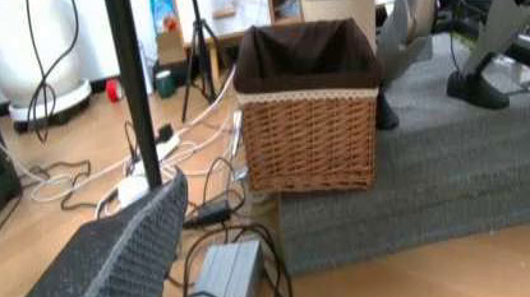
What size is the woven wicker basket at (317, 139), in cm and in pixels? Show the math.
Physical span ≈ 29.0 cm
Edge pixels: (246, 142), (375, 138)
Apparent span = sqrt((375 - 246)^2 + (142 - 138)^2) = 129 px
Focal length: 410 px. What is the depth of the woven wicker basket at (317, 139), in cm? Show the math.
Distance = focal length * physical span / apparent span = 410 * 29.0 / 129 = 92.2 cm
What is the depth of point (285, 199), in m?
0.984
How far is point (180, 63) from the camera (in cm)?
227.5
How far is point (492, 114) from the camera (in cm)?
116.7
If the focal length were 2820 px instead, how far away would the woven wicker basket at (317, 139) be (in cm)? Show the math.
Distance = focal length * physical span / apparent span = 2820 * 29.0 / 129 = 634.0 cm
